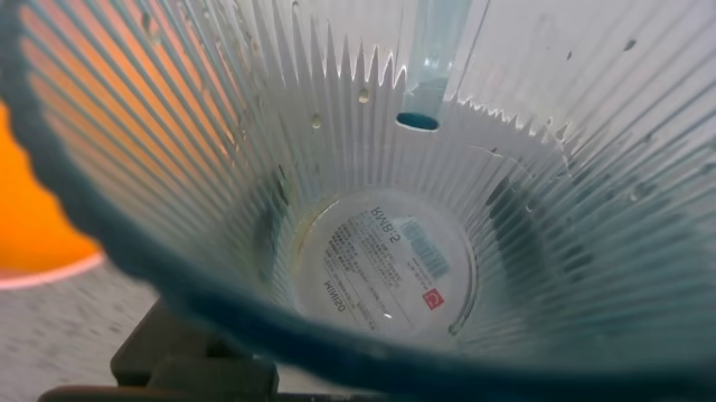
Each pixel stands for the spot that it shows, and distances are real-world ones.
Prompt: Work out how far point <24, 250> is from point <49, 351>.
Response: 7.4 cm

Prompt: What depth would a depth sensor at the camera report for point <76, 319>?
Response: 22.8 cm

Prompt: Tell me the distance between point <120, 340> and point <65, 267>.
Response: 8.1 cm

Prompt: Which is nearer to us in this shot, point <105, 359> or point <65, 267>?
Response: Point <65, 267>

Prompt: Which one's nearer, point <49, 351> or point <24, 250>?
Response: Point <24, 250>

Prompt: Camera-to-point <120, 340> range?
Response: 23.2 cm

